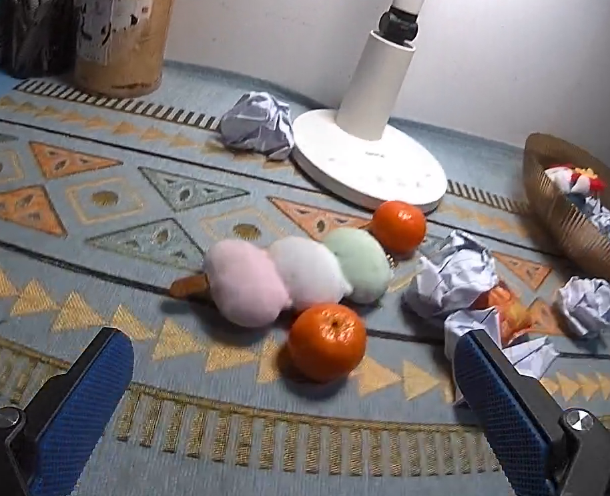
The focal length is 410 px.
<question>What is the distance between the camera and the spot at pixel (x=592, y=134)?
[A] 455 mm
[B] 749 mm
[C] 277 mm
[D] 1234 mm</question>
<answer>A</answer>
<question>Give the depth of the spot at pixel (x=229, y=146) relative to the camera.
[A] 172 mm
[B] 243 mm
[C] 342 mm
[D] 481 mm</question>
<answer>C</answer>
<question>From the spot at pixel (x=139, y=487), how far is the spot at pixel (x=229, y=146)?
[A] 276 mm
[B] 107 mm
[C] 172 mm
[D] 66 mm</question>
<answer>A</answer>
